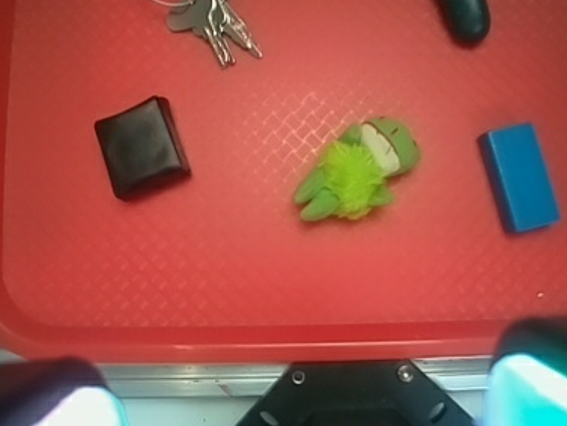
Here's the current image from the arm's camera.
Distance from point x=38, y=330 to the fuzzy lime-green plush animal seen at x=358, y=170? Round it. It's about 20 cm.
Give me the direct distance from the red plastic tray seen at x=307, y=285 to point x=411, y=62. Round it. Approximately 15 cm.
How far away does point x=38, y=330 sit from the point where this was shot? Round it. I'd estimate 28 cm.
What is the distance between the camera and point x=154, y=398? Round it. Point x=154, y=398 sits about 29 cm away.
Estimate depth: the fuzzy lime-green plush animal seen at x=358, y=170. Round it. The fuzzy lime-green plush animal seen at x=358, y=170 sits about 26 cm away.
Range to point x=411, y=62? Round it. 30 cm, roughly.
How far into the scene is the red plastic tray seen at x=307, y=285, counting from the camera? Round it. Somewhere near 29 cm.
